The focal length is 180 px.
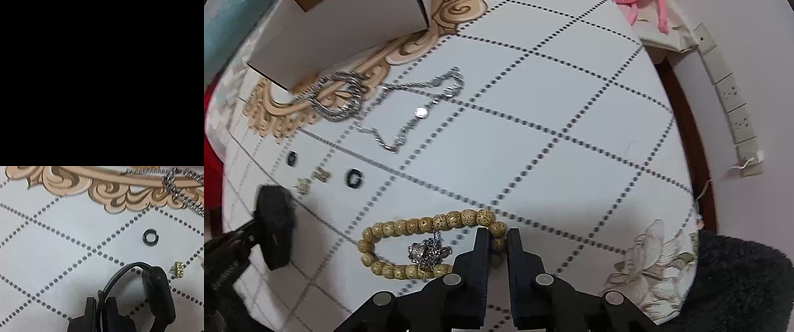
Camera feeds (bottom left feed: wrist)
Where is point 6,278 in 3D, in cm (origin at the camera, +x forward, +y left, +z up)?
(13.9, 8.1, -2.5)

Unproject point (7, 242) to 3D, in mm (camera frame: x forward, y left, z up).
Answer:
(146, 84, 6)

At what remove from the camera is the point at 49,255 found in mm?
143

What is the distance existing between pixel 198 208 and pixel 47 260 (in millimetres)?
142

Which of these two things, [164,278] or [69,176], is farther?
[69,176]

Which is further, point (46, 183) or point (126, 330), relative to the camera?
point (46, 183)

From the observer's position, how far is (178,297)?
136 mm

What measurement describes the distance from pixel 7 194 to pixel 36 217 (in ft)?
0.145

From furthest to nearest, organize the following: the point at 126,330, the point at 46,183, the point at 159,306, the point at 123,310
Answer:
the point at 46,183 → the point at 123,310 → the point at 159,306 → the point at 126,330

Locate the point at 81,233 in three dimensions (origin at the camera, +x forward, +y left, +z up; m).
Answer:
(0.147, 0.017, 0.013)

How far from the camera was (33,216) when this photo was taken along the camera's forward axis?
0.493 ft

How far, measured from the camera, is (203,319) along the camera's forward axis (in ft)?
0.429

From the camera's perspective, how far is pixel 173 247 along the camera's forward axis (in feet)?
0.472

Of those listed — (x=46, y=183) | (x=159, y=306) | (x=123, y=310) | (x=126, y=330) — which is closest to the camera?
(x=126, y=330)

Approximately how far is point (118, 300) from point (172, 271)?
0.050 m

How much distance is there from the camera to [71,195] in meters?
0.154

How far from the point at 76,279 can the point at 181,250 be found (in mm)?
90

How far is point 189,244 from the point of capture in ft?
0.474

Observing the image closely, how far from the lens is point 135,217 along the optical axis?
0.149 meters

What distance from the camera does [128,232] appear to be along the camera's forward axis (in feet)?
0.481

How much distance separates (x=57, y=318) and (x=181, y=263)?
4.30 inches

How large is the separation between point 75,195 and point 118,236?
0.173 ft
